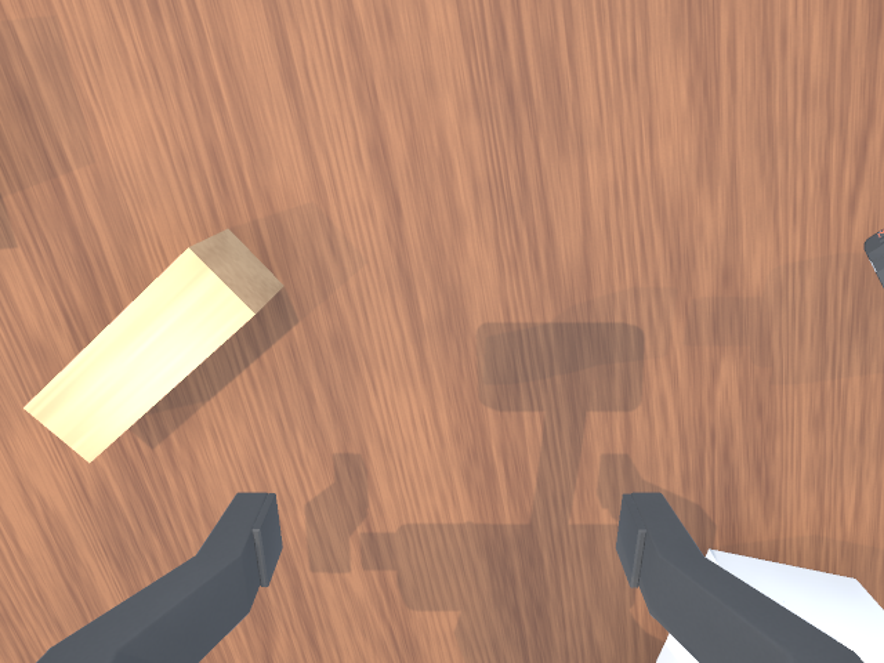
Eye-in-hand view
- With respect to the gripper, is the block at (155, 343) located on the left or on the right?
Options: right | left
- left
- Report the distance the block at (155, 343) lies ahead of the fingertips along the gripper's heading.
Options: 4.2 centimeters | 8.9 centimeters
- 4.2 centimeters
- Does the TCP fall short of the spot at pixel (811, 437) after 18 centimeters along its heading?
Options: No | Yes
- No
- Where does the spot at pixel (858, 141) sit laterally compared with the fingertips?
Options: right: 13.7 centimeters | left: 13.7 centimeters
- right: 13.7 centimeters
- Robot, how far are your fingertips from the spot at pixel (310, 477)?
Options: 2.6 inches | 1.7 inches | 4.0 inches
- 4.0 inches
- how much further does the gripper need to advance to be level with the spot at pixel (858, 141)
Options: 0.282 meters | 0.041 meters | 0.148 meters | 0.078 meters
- 0.078 meters
